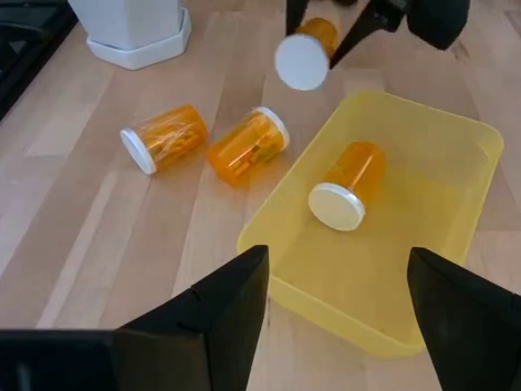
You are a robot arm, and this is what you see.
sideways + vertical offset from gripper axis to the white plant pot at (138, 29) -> Move 8.3 inches left and 4.1 inches up.
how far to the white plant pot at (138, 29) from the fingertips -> Something like 17.1 inches.
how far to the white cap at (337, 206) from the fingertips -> Something like 6.7 inches.
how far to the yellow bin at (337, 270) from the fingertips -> Something like 6.7 inches.
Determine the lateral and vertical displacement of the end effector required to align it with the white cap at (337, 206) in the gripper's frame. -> Move 0.5 inches right and 1.6 inches down.
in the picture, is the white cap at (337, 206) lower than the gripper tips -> No.
